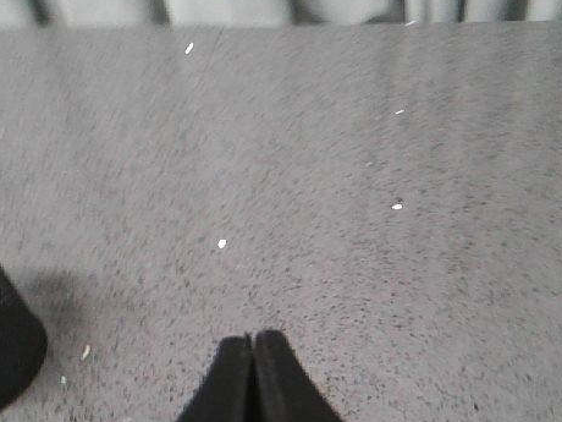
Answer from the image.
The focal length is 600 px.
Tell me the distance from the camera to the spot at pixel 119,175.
453 millimeters
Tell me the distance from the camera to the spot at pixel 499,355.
321 millimeters
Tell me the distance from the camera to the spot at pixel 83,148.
481 millimeters
